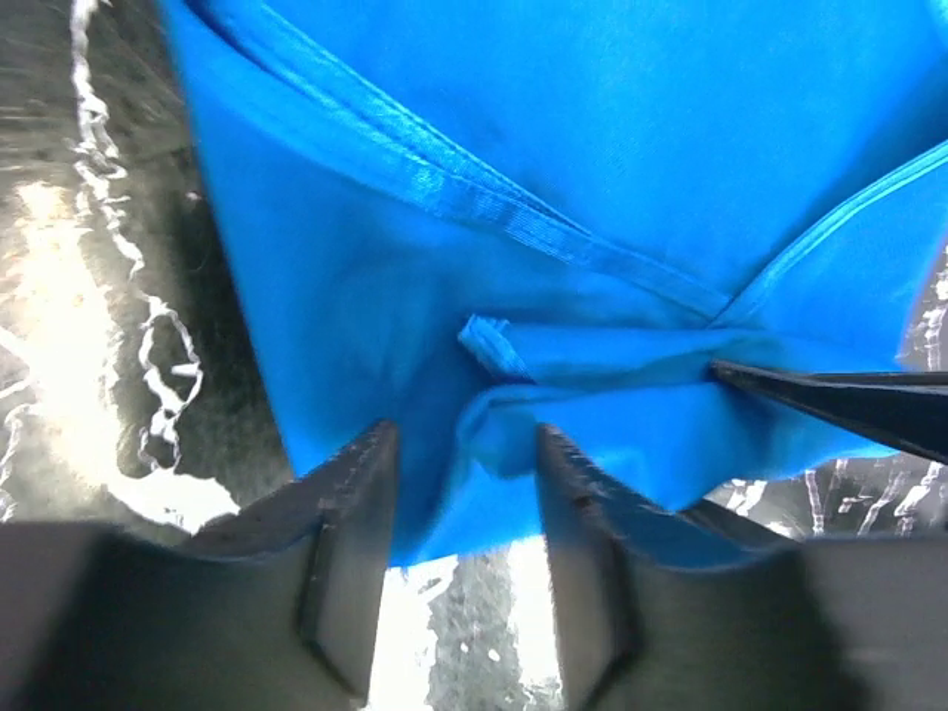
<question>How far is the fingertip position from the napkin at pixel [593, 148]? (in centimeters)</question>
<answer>8.4cm</answer>
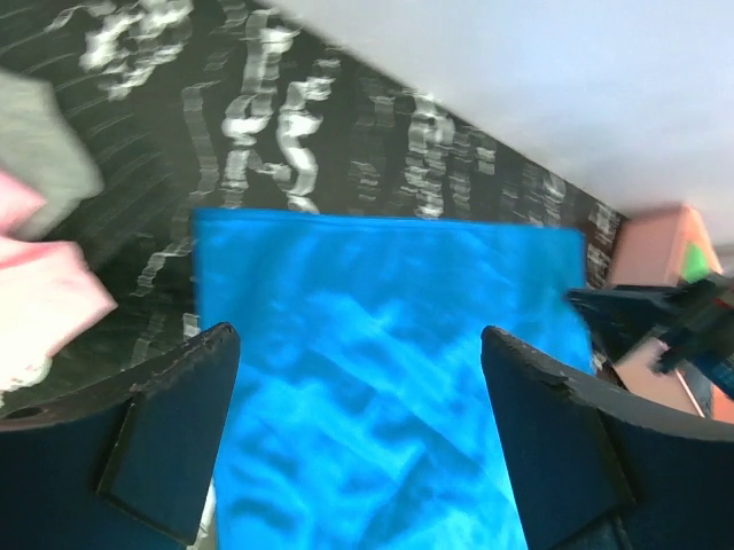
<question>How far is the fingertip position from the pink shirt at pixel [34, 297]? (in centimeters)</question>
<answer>15.3cm</answer>
